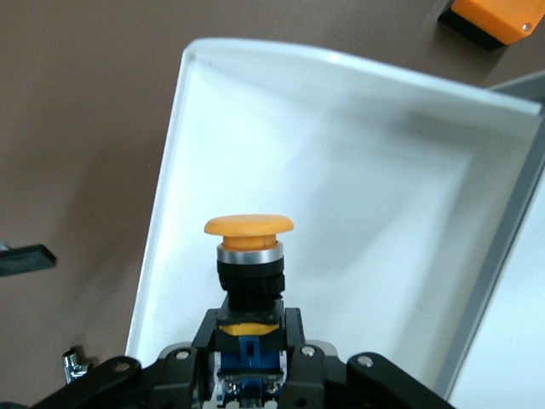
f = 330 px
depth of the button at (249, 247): 13.8 cm
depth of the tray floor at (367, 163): 22.4 cm
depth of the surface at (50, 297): 47.4 cm
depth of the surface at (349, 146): 22.1 cm
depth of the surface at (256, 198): 22.5 cm
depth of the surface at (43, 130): 42.7 cm
